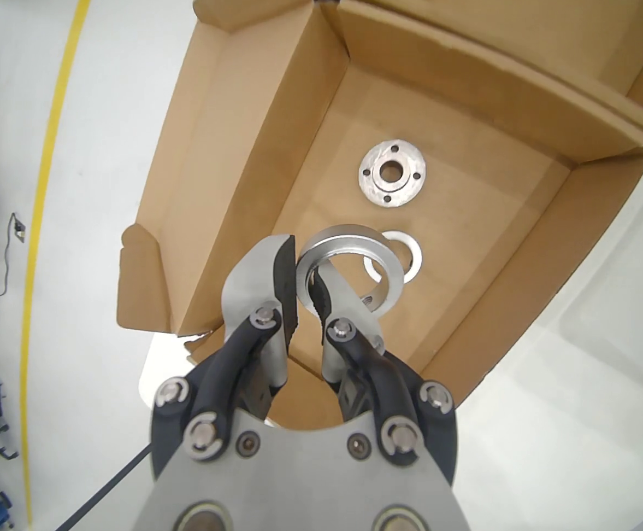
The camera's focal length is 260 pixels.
The spot at pixel <232, 216> is at a depth of 9 inches.
Measured from the camera, the spot at pixel <308, 392> sits behind the spot at pixel <584, 195> by 3 inches.
Depth-wise, of the spot at pixel <180, 485> and the spot at pixel <277, 223>, the nearer is the spot at pixel <180, 485>.
The real-world distance between the spot at pixel <584, 195> and the spot at pixel <498, 290> is approximately 3 inches.
